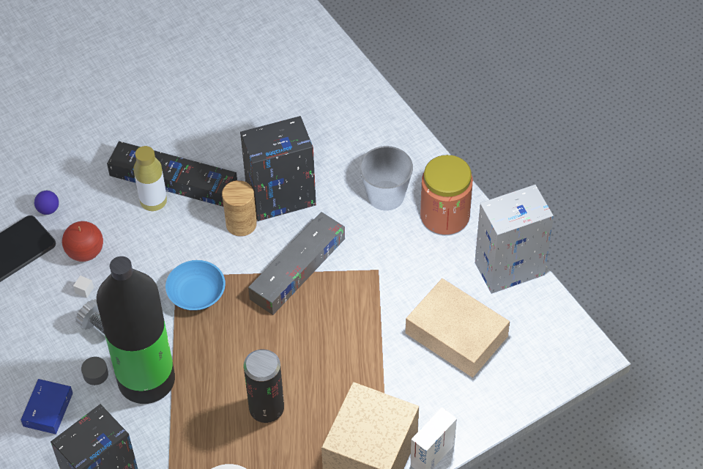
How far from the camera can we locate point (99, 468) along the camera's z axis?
228.4 cm

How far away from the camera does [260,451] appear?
2.439 meters

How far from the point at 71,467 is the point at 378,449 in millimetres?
429

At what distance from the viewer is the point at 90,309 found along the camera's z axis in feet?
8.303

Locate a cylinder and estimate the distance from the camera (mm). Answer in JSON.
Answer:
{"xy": [94, 371], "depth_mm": 2500}

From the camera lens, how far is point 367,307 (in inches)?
101.61

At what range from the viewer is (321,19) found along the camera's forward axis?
9.606 ft

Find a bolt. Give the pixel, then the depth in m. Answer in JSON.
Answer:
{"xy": [89, 316], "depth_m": 2.541}

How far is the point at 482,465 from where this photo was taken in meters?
3.408

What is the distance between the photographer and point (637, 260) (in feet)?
12.118

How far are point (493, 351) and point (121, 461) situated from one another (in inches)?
23.49

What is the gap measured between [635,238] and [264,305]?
4.591 feet

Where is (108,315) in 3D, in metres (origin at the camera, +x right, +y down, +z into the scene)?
(-0.338, 0.113, 2.298)

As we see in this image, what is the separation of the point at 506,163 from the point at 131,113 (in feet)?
4.192

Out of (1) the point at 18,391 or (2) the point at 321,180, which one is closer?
(1) the point at 18,391

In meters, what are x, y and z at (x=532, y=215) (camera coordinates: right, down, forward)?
(0.272, -0.028, 2.479)

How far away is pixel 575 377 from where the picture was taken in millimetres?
2507

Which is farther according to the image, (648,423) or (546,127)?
(546,127)

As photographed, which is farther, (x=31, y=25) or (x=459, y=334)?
(x=31, y=25)
